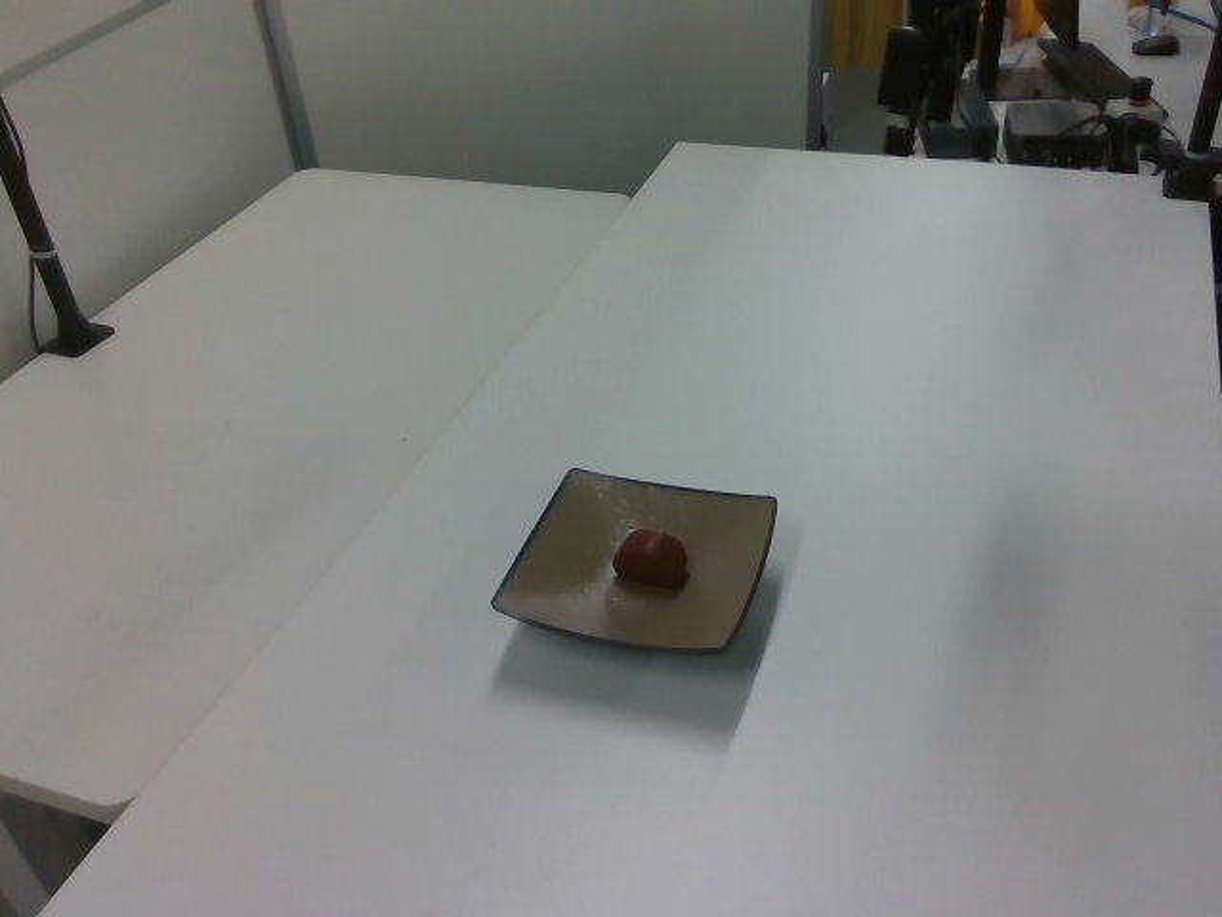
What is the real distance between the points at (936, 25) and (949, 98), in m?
0.110
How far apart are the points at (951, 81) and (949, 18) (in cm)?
8.0
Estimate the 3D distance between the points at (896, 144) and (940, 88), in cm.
9.9
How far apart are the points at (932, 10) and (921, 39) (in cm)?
3.3
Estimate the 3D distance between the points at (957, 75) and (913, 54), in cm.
12.3
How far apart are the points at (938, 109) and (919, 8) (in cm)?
13.1
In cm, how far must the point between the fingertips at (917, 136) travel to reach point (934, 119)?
4.4
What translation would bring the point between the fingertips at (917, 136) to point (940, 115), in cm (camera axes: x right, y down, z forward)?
2.6, -2.5, 2.5
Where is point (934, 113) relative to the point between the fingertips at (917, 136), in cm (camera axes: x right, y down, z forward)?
2.2, -2.7, 2.7
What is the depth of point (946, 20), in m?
0.907
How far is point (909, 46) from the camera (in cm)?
87.6
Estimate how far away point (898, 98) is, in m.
0.899
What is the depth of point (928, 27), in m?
0.891
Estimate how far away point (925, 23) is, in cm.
89.2
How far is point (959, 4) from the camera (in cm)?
88.0
